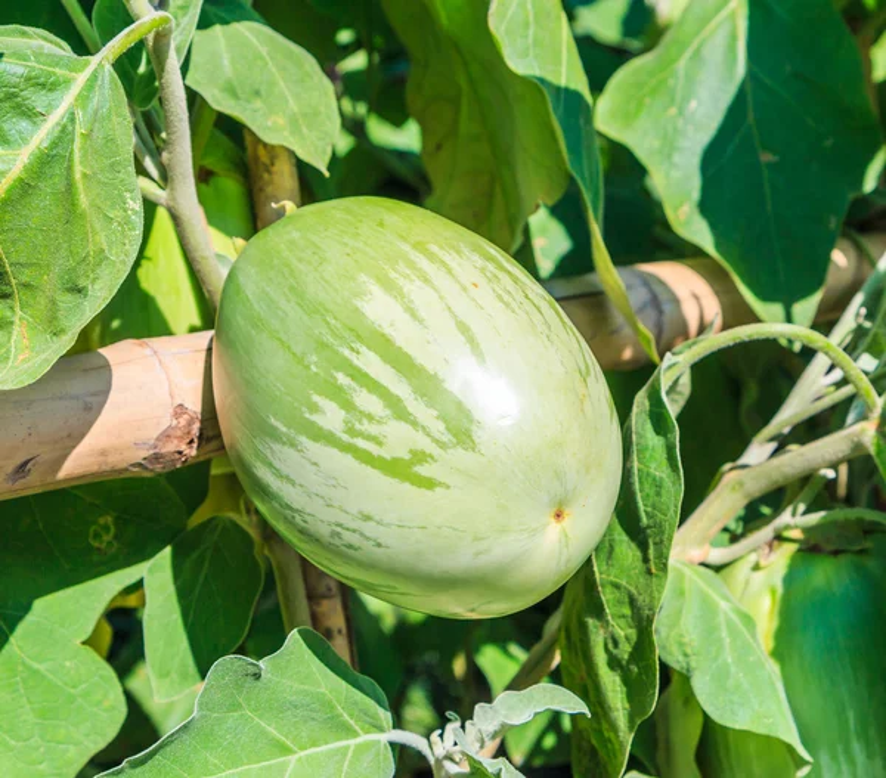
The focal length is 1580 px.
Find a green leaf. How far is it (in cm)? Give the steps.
Location: (722, 656)
Edges: (671, 564), (806, 761)
Apparent size = sqrt((806 - 671)**2 + (761 - 564)**2) = 239 px
Real size ~ 6.9 cm
Depth = focal length * real size / apparent size = 1580 * 6.9 / 239 = 45.6 cm
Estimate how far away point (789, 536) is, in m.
0.494
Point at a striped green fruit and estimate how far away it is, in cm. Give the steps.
Location: (414, 408)
Edges: (257, 236), (567, 576)
Apparent size = sqrt((567 - 257)**2 + (576 - 236)**2) = 460 px
Real size ~ 11.2 cm
Depth = focal length * real size / apparent size = 1580 * 11.2 / 460 = 38.5 cm
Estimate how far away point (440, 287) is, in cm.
39.2
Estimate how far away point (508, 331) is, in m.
0.389
